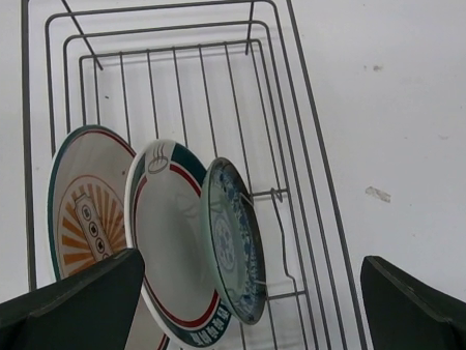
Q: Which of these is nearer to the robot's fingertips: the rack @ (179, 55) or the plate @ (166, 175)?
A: The plate
